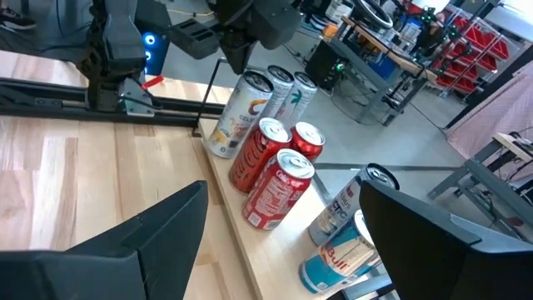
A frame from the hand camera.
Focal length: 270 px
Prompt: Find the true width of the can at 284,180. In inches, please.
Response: 2.4 inches

